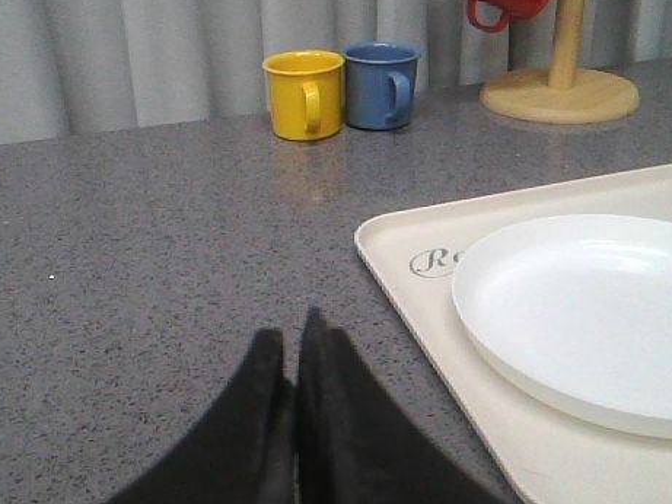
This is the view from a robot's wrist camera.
Could you estimate how far the spot at (190, 16) is from the camera?
Answer: 67.5cm
I need to know which of the spot at (408, 142) and the spot at (75, 437) is farther from the camera.
Answer: the spot at (408, 142)
From the camera's point of view, is the spot at (621, 281) or the spot at (28, 246) farther away?
Answer: the spot at (28, 246)
Could you estimate how far the spot at (193, 398) is from the camera?
Answer: 35.7cm
Compute the depth of the spot at (284, 176) in camera coordinates.
Answer: 59.4cm
What's the 3D distance the spot at (193, 398) to the spot at (284, 176)?
Answer: 27.4cm
